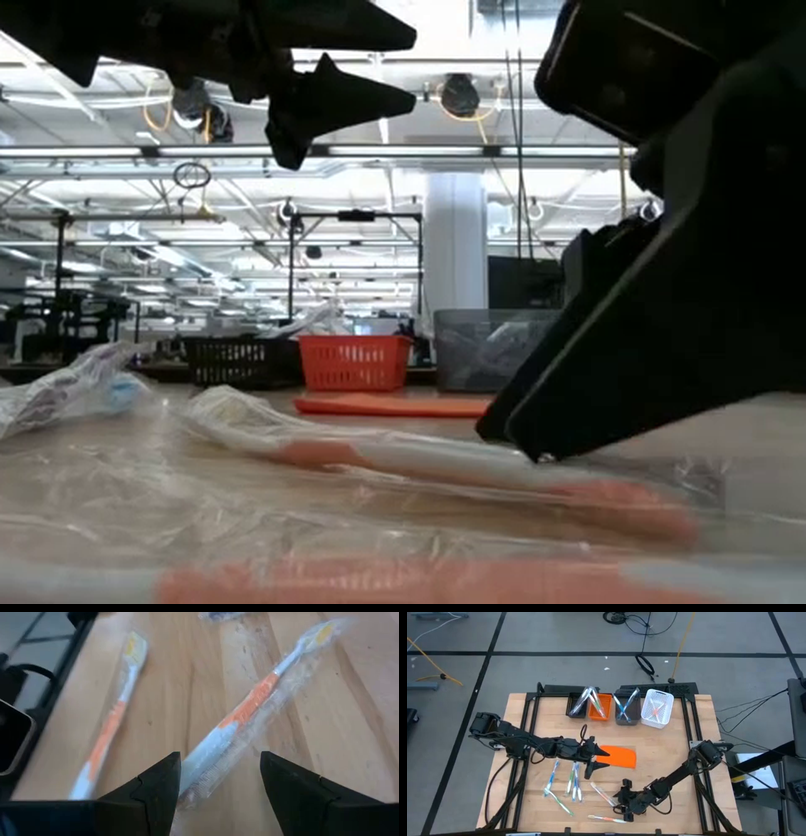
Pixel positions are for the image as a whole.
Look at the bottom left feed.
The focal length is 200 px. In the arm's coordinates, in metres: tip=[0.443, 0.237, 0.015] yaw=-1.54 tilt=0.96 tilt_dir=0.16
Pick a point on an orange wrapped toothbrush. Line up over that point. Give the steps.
Orange wrapped toothbrush: pixel (250, 714)
Where the gripper would land: (221, 766)
Error right in the image ≈ 0.021 m
Error up in the image ≈ 0.034 m
Image right, in the arm's axes = (cos(yaw), sin(yaw)) = (cos(-1.54), sin(-1.54)) = (0.031, -1.000)
Image up, in the arm's axes = (-sin(yaw), cos(yaw)) = (1.000, 0.031)
Move = error right * image right + error up * image up = 0.021 * (0.031, -1.000) + 0.034 * (1.000, 0.031) = (0.035, -0.020) m
New position = tip + move = (0.443, 0.237) + (0.035, -0.020) = (0.478, 0.217) m
Distance to move = sqrt(0.035^2 + (-0.020)^2) = 0.040 m
Lined up to begin with (within 0.02 m)? 0.040 >= 0.02, so no
